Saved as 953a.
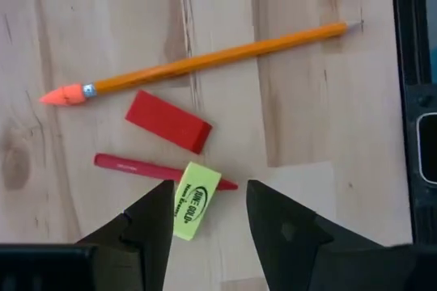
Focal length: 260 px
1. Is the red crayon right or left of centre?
left
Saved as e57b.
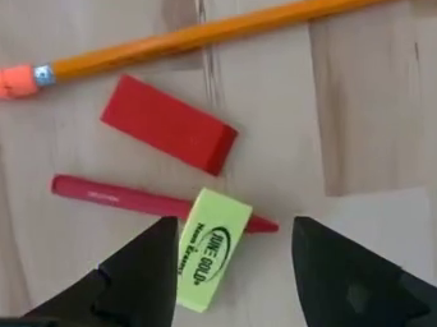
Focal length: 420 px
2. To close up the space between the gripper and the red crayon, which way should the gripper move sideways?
left
